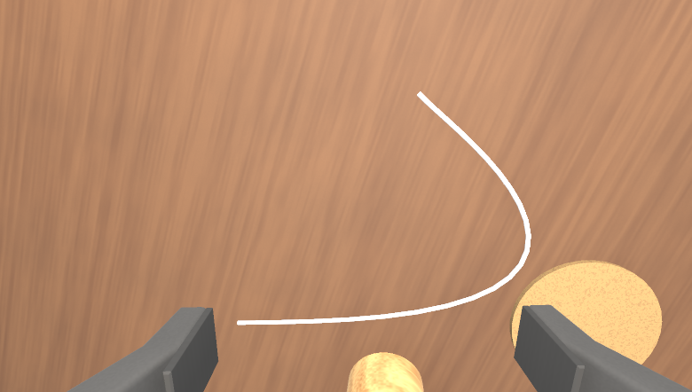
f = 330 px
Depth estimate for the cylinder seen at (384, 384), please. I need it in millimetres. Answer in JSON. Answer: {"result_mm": 217}
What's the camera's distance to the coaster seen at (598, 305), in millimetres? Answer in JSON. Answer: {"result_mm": 217}
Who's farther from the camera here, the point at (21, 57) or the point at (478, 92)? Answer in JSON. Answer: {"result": "point at (21, 57)"}
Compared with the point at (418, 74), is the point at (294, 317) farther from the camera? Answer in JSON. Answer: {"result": true}
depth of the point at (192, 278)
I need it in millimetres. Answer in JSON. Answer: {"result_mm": 255}
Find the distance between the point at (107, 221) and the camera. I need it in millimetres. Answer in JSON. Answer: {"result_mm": 253}
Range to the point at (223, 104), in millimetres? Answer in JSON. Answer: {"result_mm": 223}
